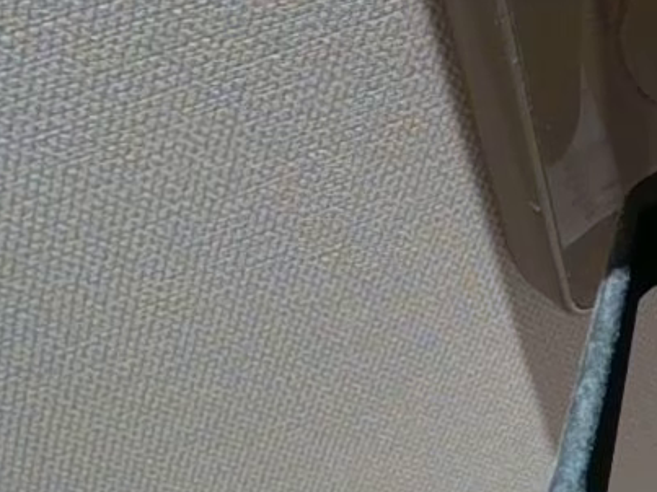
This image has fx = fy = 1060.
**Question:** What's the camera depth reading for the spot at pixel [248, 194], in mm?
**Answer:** 175

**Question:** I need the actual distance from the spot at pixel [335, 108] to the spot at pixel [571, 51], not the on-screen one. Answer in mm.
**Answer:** 38

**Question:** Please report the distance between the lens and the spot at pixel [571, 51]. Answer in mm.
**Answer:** 151

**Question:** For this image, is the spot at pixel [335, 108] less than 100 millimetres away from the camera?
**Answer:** no

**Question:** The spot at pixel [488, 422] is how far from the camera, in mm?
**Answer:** 221

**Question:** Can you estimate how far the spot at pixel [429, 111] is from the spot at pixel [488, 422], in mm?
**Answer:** 79

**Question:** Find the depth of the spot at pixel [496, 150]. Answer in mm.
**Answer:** 172

